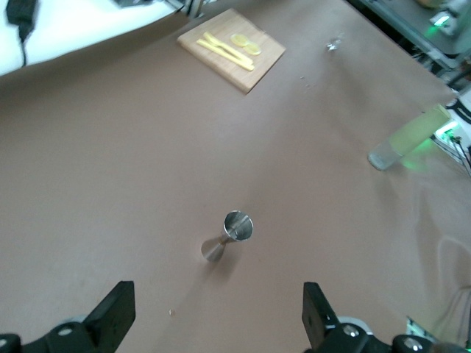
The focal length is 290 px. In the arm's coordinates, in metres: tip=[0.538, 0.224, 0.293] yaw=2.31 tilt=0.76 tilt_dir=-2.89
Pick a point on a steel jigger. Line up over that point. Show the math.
Steel jigger: pixel (229, 236)
Where the gripper would land: (146, 330)
Error right in the image ≈ 0.085 m
Error up in the image ≈ 0.114 m
Image right, in the arm's axes = (cos(yaw), sin(yaw)) = (cos(2.31), sin(2.31)) = (-0.674, 0.739)
Image up, in the arm's axes = (-sin(yaw), cos(yaw)) = (-0.739, -0.674)
Move = error right · image right + error up · image up = 0.085 · (-0.674, 0.739) + 0.114 · (-0.739, -0.674) = (-0.142, -0.014) m
Goal = tip + move = (0.538, 0.224) + (-0.142, -0.014) = (0.396, 0.210) m
Distance to move = √((-0.142)² + (-0.014)²) = 0.143 m
Lined up before moving (within 0.02 m)? 0.143 ≥ 0.02, so no
